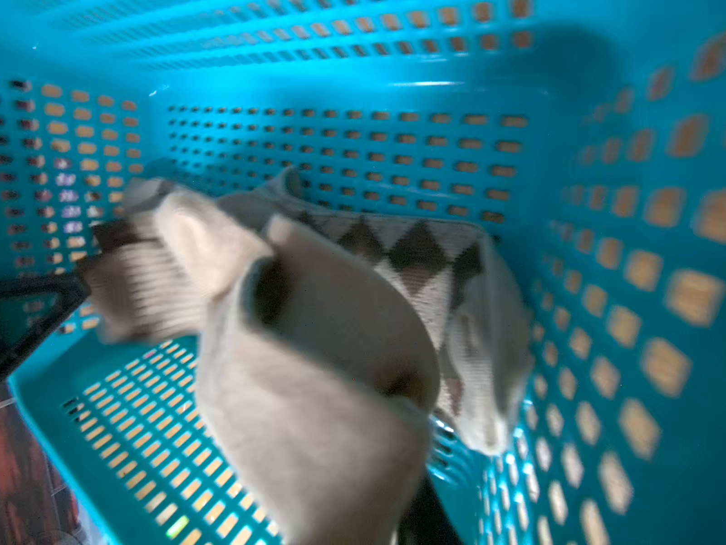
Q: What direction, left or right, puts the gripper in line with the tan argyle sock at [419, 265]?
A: right
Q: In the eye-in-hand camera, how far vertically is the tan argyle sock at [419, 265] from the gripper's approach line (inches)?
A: up by 1.0 inches
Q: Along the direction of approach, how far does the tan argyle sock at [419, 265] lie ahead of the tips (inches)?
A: about 2.6 inches
